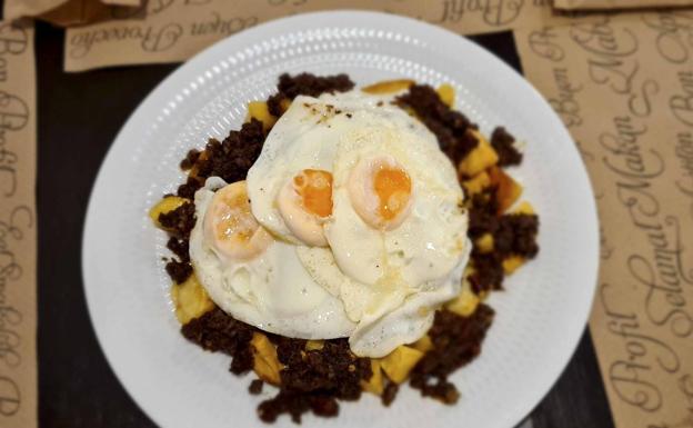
Find which of the golden potato wedge near [388, 87] and the food mound near [347, 240] lies farther from the camera. the golden potato wedge
which of the potato chunk near [265, 359] and the fried egg near [365, 211] does the camera see from farther away the potato chunk
Could you tell me the width of the food mound near [347, 240]? (Unit: centimetres) Roughly is fine. Say it as you would aloud. eighteen centimetres
Compute the real length of the potato chunk near [265, 359]. (Unit: centimetres) Roughly is fine. Say it as you would aloud. three centimetres
Could you tell me how long the fried egg near [365, 211] is in the real world? (Unit: centimetres) Roughly is fine. Say it as you would aloud. twelve centimetres
